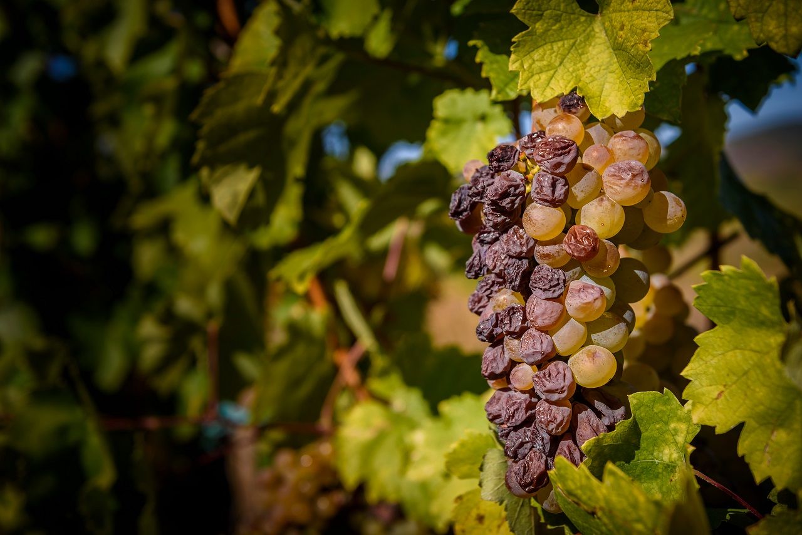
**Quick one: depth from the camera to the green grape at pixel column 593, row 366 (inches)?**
9.4 inches

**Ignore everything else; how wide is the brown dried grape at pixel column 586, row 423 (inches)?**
0.4 inches

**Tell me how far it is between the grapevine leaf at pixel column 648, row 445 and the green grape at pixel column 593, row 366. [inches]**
1.2 inches

